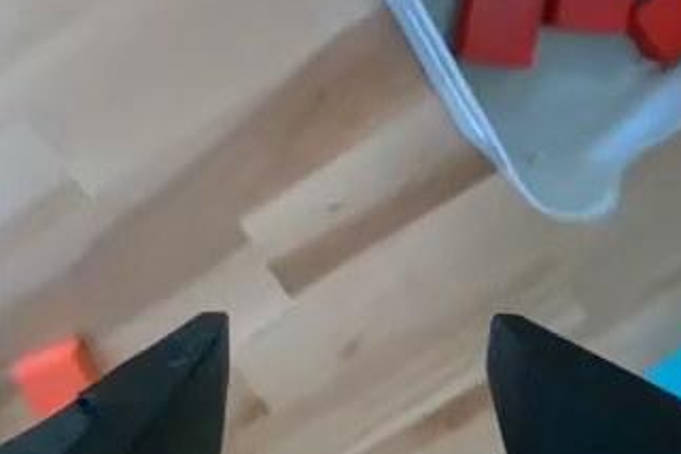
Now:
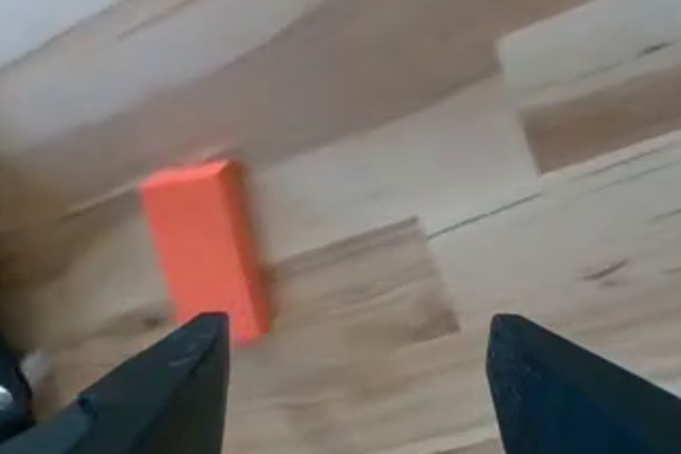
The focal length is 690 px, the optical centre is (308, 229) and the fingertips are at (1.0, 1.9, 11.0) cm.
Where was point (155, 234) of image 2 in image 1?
[30, 404]
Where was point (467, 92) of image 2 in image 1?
[230, 258]
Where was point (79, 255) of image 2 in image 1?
out of view
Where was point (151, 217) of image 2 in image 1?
[25, 392]
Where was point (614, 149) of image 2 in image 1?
[330, 272]
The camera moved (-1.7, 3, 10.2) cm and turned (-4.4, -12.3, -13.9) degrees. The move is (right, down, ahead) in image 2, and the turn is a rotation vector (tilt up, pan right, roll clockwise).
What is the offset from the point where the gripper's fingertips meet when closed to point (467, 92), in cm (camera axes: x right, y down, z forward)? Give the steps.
In image 1: (230, 258)
Lens distortion: small
With the camera's turn undone = (230, 258) rotated by (4.4, 12.3, 13.9) degrees = (379, 204)
Disparity in y = 204 - 92 = 112 px
Pixels from centre = 204 - 229 = -25 px
Depth = (focal length × move down - pixels from centre × move ahead) / disparity = (690 × 3 - (-25) × 10.2) / 112 = (2070 - (-255)) / 112 = 2325 / 112 = 20.8 cm
Right of the camera = (x - centre x) × depth / focal length = (467 - 308) × 20.8 / 690 = 4.8 cm
Down from the camera = (y - centre y) × depth / focal length = (92 - 229) × 20.8 / 690 = -4.1 cm
Offset = (right, down, depth) - fingertips = (4.8, -4.1, 20.8) - (1.0, 1.9, 11.0) = (3.8, -6.0, 9.8) cm
Is that point where the fingertips would close? no
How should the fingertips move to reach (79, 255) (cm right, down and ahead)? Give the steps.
In image 1: out of view, so can't triangulate
Estimated depth ≈ 25.7 cm
Right of the camera = (x - centre x) × depth / focal length = (79 - 308) × 25.7 / 690 = -8.5 cm
Down from the camera = (y - centre y) × depth / focal length = (255 - 229) × 25.7 / 690 = 1.0 cm
Offset = (right, down, depth) - fingertips = (-8.5, 1.0, 25.7) - (1.0, 1.9, 11.0) = (-9.5, -0.9, 14.7) cm
Is that point where the fingertips would close? no
